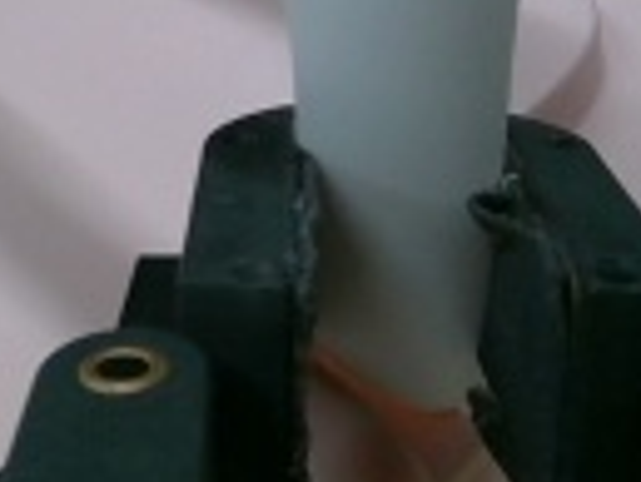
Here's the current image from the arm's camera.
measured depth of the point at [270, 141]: 90 millimetres
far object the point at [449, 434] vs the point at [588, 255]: the point at [449, 434]
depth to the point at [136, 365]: 70 millimetres
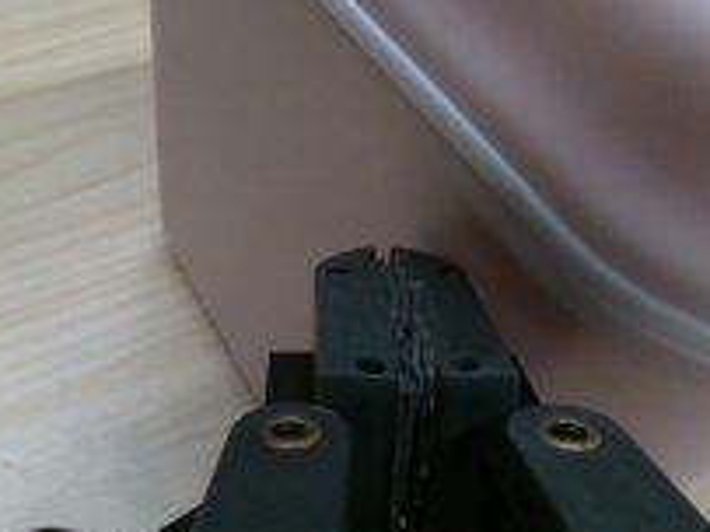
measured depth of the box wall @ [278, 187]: 146 millimetres
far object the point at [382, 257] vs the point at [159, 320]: the point at [159, 320]
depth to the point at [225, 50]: 137 millimetres
